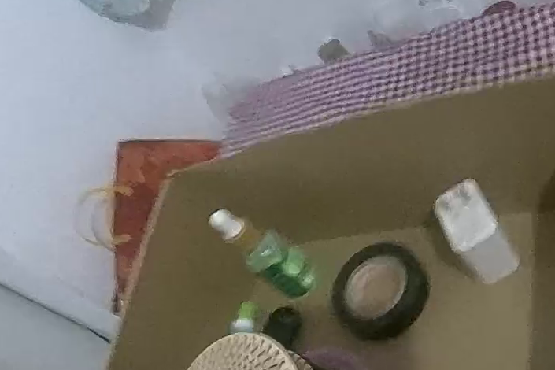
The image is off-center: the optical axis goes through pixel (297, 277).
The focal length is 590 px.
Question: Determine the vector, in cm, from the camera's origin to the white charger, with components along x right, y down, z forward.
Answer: (10.3, -1.3, 30.3)

